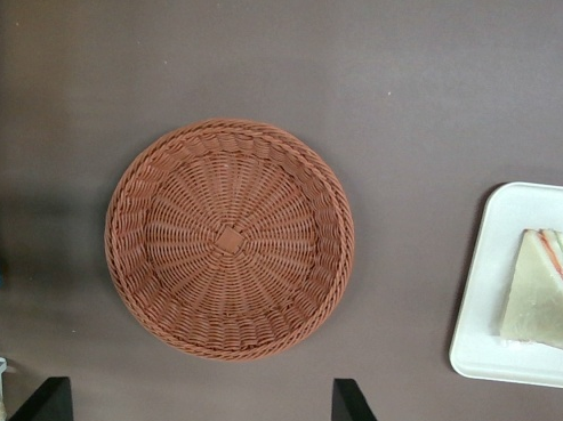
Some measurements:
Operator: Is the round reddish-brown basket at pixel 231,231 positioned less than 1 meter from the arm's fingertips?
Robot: yep
